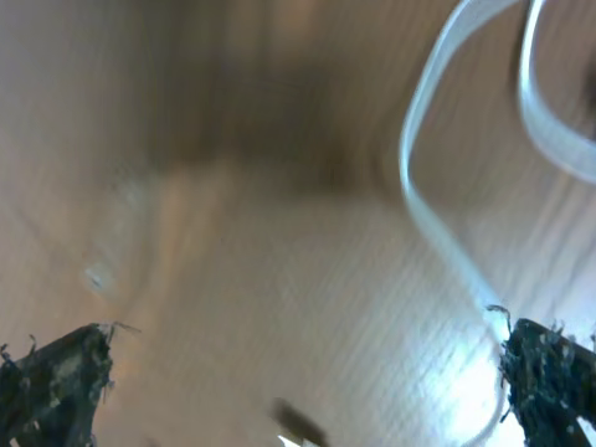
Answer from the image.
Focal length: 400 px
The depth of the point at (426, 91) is 0.17m.
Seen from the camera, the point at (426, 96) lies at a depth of 0.17m.
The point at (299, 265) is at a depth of 0.19m.
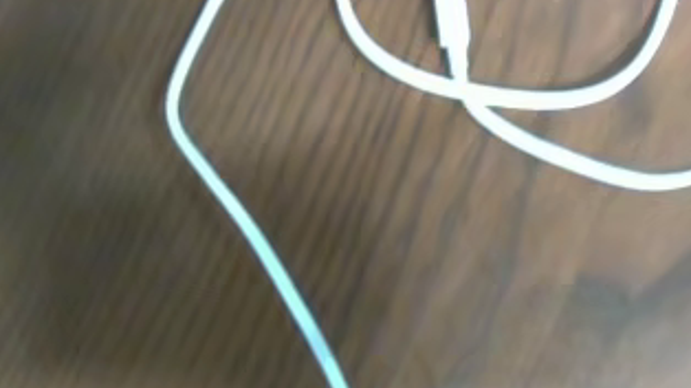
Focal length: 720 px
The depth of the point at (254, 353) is 0.19m.
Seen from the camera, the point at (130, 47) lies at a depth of 0.21m.
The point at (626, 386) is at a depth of 0.18m.
